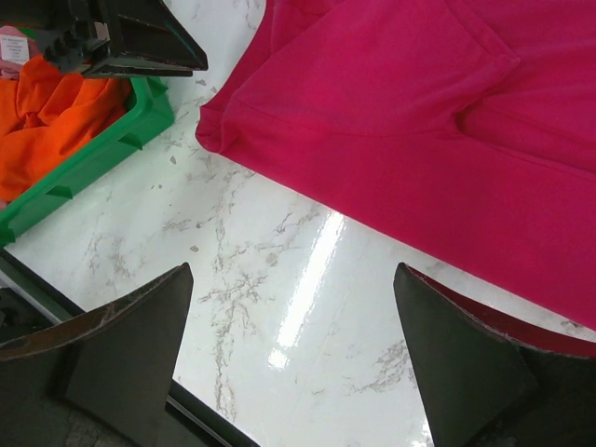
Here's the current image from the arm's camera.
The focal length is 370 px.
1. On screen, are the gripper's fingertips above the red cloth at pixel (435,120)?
no
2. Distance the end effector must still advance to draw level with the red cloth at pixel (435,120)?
approximately 16.3 cm
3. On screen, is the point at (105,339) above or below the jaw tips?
below
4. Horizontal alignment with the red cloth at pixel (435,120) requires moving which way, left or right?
right
